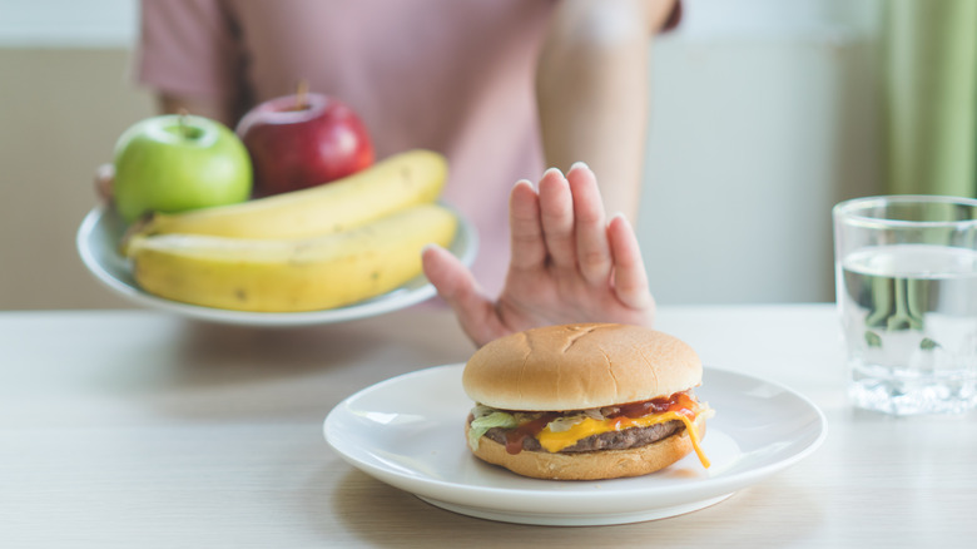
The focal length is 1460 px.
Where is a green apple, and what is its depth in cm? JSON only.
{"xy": [179, 166], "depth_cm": 90.1}
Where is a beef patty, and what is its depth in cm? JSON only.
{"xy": [600, 440], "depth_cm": 63.9}
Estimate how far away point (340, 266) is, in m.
0.859
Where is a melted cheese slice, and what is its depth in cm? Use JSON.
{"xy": [615, 425], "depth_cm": 64.2}
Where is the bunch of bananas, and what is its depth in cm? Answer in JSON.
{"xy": [301, 242], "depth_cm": 87.2}
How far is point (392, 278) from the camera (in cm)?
90.7
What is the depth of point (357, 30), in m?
1.215
